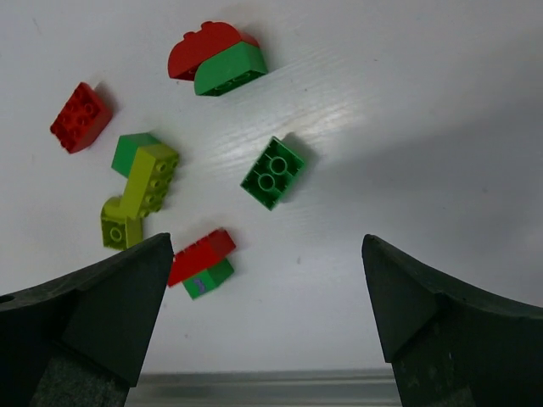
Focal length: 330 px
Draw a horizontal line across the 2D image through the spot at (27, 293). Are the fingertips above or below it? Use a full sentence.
In the 2D image, the fingertips are above the spot at (27, 293).
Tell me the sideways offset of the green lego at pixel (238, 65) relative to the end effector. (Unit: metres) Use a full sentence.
The off-center distance of the green lego at pixel (238, 65) from the gripper centerline is 0.02 m to the left.
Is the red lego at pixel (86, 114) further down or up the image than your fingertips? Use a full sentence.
The red lego at pixel (86, 114) is further up in the image.
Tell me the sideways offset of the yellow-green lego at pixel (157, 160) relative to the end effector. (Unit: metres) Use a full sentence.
The off-center distance of the yellow-green lego at pixel (157, 160) from the gripper centerline is 0.09 m to the left.
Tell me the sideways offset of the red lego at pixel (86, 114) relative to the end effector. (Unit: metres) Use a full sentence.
The off-center distance of the red lego at pixel (86, 114) from the gripper centerline is 0.17 m to the left.
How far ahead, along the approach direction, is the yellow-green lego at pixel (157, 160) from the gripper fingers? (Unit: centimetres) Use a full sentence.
For the fingertips to be even with the yellow-green lego at pixel (157, 160), the arm must advance 11 cm.
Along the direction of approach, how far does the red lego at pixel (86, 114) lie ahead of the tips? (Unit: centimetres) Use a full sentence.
Measured along the approach axis, the fingertips are short of the red lego at pixel (86, 114) by 17 cm.
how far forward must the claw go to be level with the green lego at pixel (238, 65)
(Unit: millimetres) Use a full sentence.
The fingertips would draw level with the green lego at pixel (238, 65) after a forward move of 132 mm.
